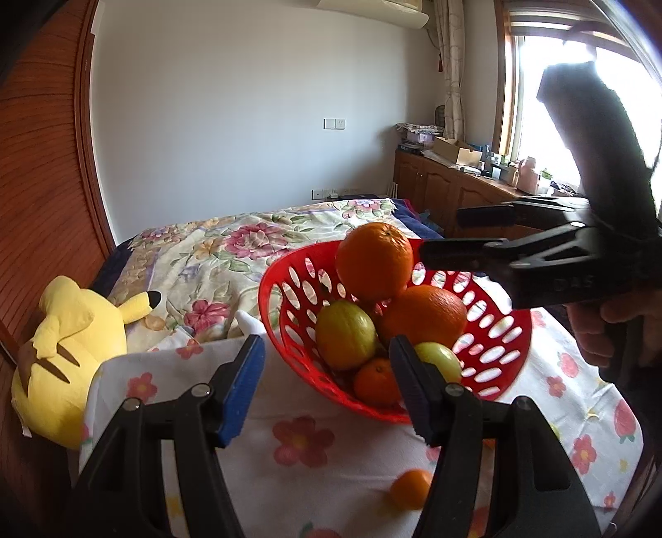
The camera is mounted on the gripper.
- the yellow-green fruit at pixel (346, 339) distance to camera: 0.21 metres
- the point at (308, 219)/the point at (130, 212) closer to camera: The point at (308, 219)
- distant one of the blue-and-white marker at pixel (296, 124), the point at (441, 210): Not in the image
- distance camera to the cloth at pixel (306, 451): 0.17 metres
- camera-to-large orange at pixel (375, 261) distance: 0.22 metres
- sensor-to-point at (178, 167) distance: 1.49 metres
